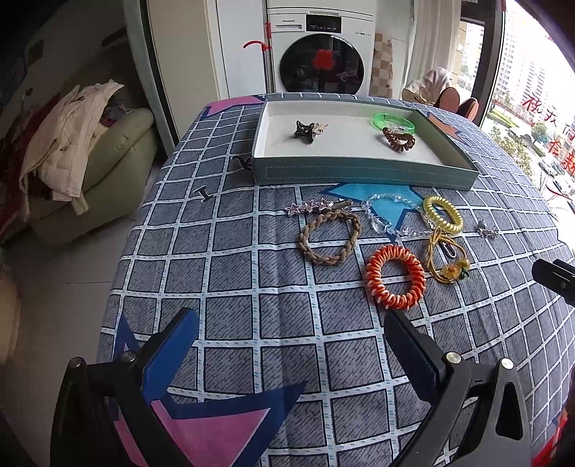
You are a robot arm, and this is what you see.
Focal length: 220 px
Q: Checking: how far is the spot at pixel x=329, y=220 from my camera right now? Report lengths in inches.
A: 7.9 inches
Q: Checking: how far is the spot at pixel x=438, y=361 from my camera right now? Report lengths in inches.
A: 2.4 inches
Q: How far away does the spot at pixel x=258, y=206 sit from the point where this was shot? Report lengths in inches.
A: 8.4 inches
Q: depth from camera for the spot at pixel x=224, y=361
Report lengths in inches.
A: 5.3 inches
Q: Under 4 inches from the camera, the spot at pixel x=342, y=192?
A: nope
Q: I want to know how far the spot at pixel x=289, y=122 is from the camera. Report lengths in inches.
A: 12.8 inches
